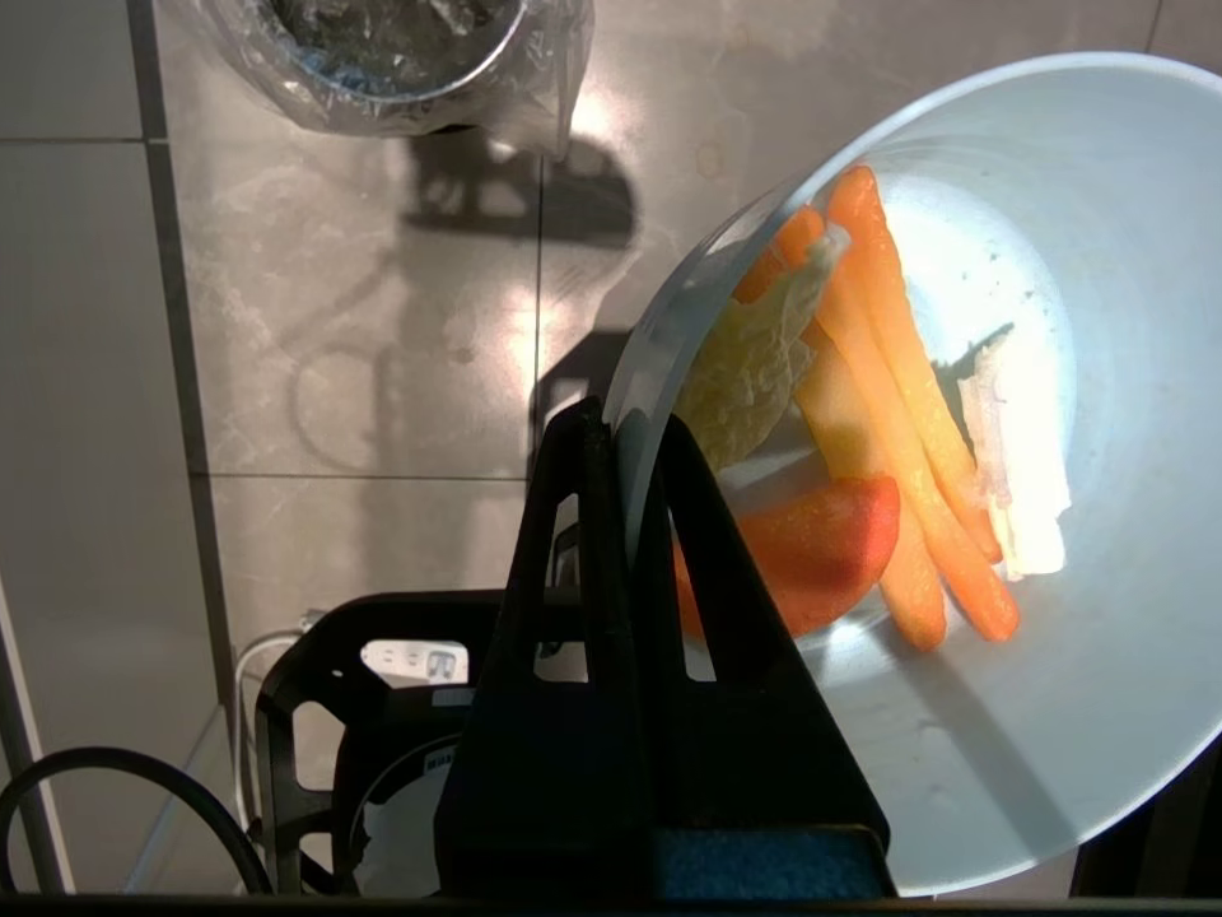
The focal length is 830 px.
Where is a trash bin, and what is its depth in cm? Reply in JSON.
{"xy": [390, 51], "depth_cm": 57.8}
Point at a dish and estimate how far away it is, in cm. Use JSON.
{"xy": [1155, 510], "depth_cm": 19.3}
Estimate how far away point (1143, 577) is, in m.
0.193
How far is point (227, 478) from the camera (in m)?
0.940
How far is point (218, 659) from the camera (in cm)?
103.1
